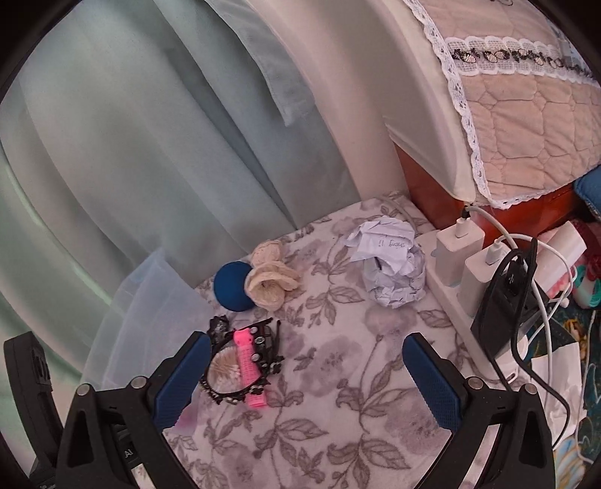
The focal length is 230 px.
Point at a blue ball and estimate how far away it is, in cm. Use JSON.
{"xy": [228, 286], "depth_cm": 33.3}
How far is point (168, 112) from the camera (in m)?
0.223
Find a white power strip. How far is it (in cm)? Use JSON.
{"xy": [445, 294], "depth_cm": 19.0}
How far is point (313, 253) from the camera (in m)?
0.378
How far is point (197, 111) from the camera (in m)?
0.237
